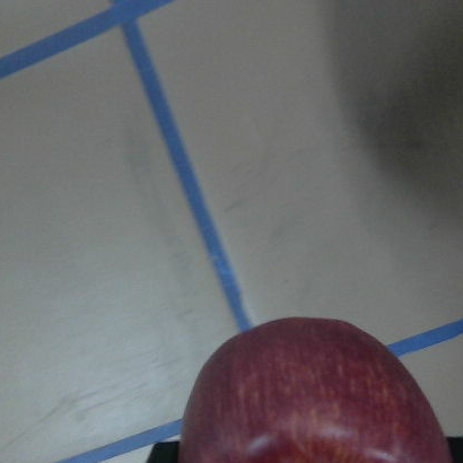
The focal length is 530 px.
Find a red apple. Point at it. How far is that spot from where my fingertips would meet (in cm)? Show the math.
Where the fingertips would meet: pixel (308, 460), depth ≈ 16.0 cm
Red apple: pixel (314, 440), depth ≈ 11.6 cm
Ahead = object depth − fingertip depth = 11.6 − 16.0 = -4.4 cm
Right of the fingertips ≈ -0.2 cm
Down from the fingertips ≈ -2.0 cm
Straight-line distance = √(ahead² + right² + down²) = √((-4.4)² + (-0.2)² + (-2.0)²) = 4.8 cm
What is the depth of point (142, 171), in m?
0.304
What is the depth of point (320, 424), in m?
0.117
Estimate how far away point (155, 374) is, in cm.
33.2
